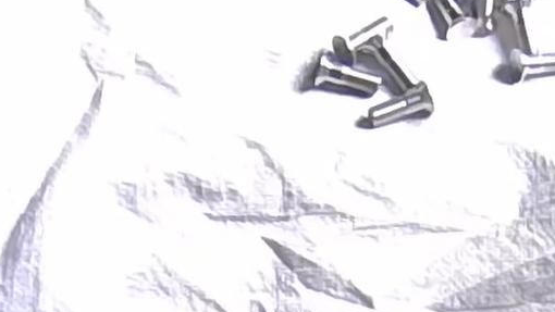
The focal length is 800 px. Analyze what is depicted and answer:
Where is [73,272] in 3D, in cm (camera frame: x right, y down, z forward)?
(-9.9, 5.7, 40.8)

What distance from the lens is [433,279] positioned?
15.90 inches

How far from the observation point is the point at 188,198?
41.7 cm

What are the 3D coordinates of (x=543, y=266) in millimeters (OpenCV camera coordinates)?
(138, 57, 399)

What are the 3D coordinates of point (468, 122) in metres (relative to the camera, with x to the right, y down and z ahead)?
(0.104, -0.018, 0.424)

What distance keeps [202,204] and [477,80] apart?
0.551 feet

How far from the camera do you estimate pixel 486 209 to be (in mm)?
404

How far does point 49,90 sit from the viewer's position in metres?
0.427

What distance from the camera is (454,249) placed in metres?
0.404

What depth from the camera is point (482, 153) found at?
413 millimetres

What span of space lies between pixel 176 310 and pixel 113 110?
4.27 inches

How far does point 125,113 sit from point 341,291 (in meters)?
0.145

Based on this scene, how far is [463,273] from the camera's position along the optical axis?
15.93 inches

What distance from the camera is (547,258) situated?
397 mm

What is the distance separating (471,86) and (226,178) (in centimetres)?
14.6

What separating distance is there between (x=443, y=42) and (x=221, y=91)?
5.18 inches

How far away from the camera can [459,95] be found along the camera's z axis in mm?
435
